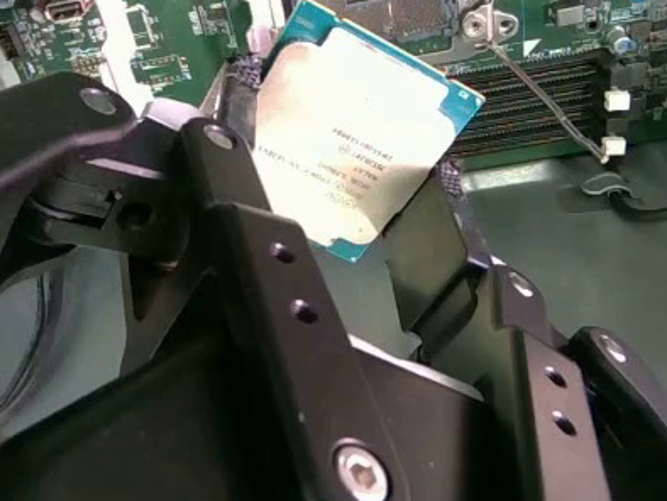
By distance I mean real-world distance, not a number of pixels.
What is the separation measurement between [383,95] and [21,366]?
0.578ft

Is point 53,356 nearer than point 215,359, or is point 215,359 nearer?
point 215,359

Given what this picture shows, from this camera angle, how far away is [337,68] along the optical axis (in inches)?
5.40

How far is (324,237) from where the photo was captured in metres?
0.160

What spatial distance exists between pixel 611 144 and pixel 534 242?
4.9cm

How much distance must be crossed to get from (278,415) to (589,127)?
243mm

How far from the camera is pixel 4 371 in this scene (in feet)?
0.805

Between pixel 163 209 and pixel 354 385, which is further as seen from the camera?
pixel 163 209

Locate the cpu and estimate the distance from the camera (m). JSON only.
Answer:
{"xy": [356, 137], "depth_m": 0.145}

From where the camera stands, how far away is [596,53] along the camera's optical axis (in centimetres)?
25.6

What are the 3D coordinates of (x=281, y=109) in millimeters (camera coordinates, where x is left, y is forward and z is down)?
(11, 142, -30)

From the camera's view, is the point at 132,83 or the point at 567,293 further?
the point at 567,293

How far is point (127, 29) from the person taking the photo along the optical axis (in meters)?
0.196

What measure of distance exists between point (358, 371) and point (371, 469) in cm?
1.2

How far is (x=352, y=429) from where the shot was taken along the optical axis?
6.8cm

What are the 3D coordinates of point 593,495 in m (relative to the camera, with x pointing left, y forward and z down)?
(-0.029, 0.079, 0.027)

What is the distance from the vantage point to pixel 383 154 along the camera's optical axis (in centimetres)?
14.7

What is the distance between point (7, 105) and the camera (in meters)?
0.089
